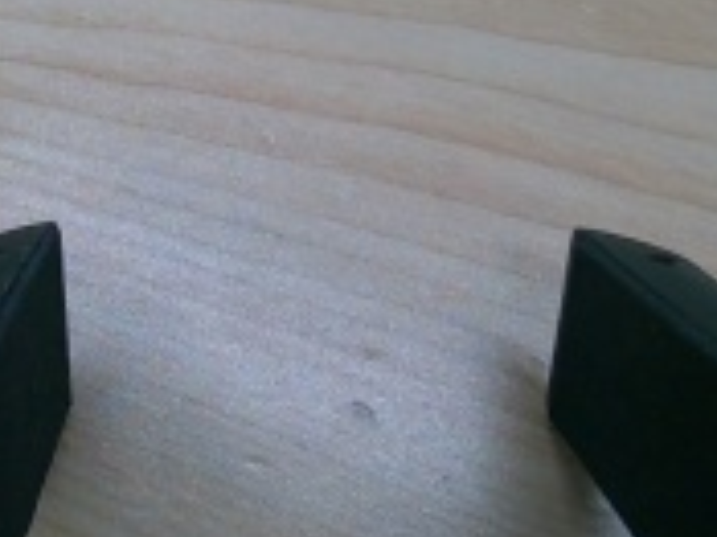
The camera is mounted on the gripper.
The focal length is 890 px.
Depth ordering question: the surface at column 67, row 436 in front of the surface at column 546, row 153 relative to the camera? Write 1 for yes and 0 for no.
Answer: 1
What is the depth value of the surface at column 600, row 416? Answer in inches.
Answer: 3.5
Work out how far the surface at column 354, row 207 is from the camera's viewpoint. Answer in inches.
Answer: 4.8
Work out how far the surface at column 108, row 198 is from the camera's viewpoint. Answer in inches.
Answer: 4.6
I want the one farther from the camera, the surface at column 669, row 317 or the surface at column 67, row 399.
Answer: surface at column 67, row 399
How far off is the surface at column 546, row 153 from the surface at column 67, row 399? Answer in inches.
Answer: 2.9
